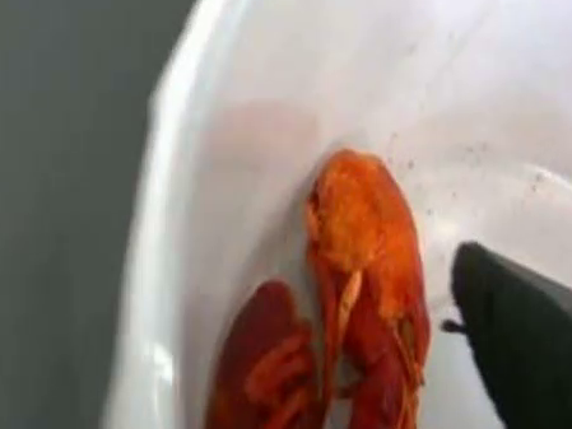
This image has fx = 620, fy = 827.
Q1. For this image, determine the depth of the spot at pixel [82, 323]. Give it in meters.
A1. 0.172 m.

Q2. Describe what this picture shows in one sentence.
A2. A close-up view of red-orange cooked crayfish lying in a white, bowl-like container, with a dark object reaching in from the right.

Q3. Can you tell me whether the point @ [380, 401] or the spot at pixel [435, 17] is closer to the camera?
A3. The point @ [380, 401].

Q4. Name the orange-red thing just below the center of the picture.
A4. A cooked crayfish

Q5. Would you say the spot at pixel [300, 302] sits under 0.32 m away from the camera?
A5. Yes.

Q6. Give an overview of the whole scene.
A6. A white container with a curved rim fills most of the view, and red-orange crayfish lie inside it near the bottom center. Small dark specks are scattered on its pale inner surface. A dark, blurry object, likely part of the gripper, enters from the right, and a plain dark grey area lies outside the rim on the left.

